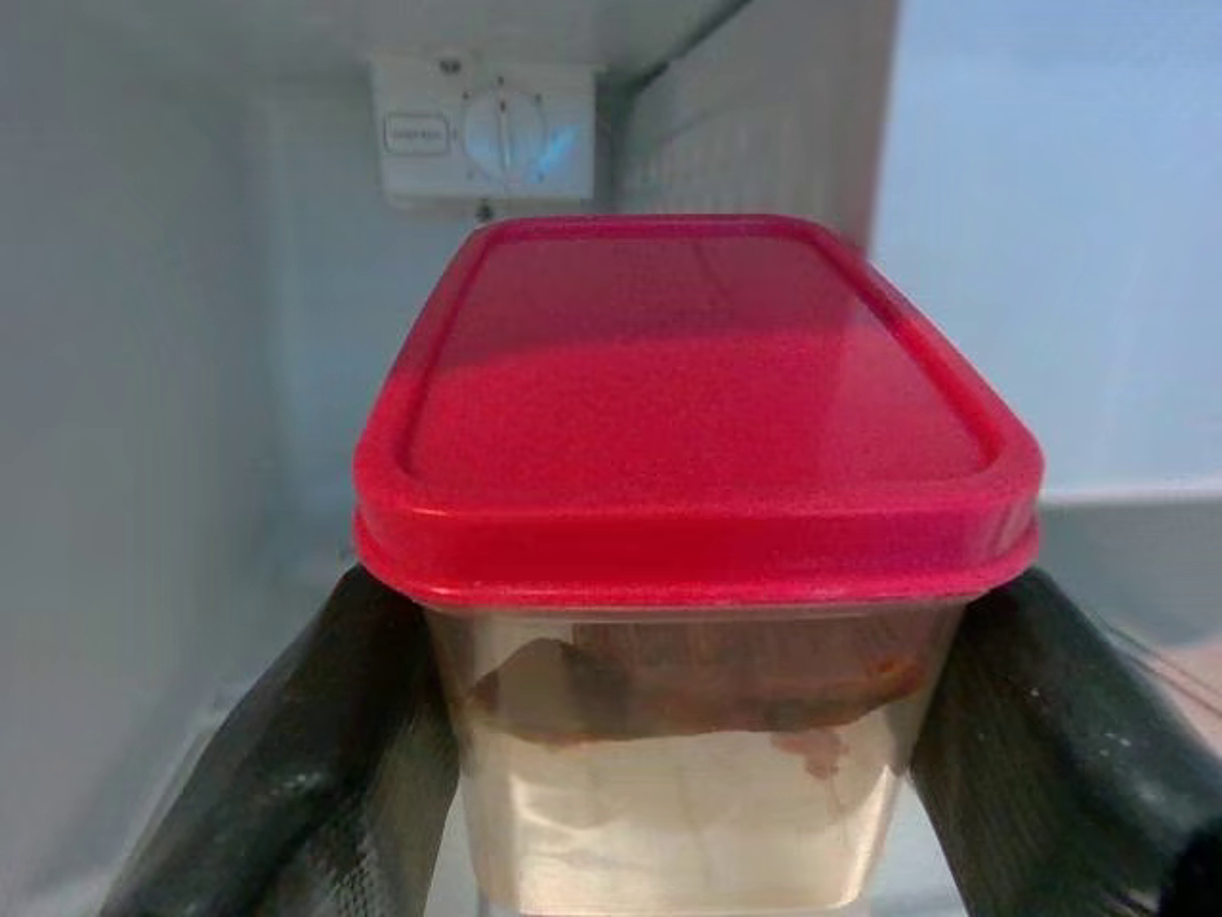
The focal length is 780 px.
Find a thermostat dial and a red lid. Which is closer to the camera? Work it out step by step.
Thermostat dial: pixel (503, 138), depth ≈ 32.9 cm
Red lid: pixel (688, 402), depth ≈ 7.3 cm
Comparison: 7.3 < 32.9
Answer: red lid
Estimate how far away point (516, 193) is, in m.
0.337
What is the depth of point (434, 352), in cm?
8.1
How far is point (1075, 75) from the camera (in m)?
0.111
